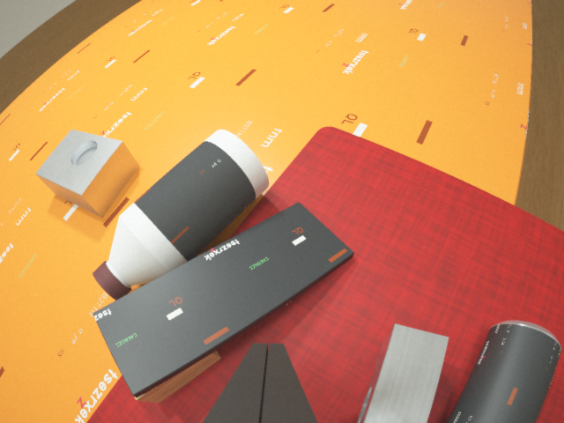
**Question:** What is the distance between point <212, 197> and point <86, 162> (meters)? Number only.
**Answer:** 0.163

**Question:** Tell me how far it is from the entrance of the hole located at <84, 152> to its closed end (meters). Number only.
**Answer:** 0.009

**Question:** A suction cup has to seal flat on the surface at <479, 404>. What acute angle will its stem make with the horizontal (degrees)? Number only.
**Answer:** 42

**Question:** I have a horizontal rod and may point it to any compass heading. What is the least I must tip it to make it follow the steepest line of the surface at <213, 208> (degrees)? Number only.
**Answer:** 64

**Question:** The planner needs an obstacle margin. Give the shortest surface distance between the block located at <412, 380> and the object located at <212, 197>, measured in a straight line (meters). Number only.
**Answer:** 0.137

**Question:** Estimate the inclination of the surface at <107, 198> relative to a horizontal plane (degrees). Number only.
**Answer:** 90

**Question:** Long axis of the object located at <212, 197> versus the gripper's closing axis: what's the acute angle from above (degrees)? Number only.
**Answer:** 47

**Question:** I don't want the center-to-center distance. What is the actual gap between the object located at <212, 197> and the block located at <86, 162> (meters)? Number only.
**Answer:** 0.066

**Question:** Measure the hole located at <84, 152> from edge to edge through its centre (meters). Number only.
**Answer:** 0.034

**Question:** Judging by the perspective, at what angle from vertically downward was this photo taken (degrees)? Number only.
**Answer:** 34

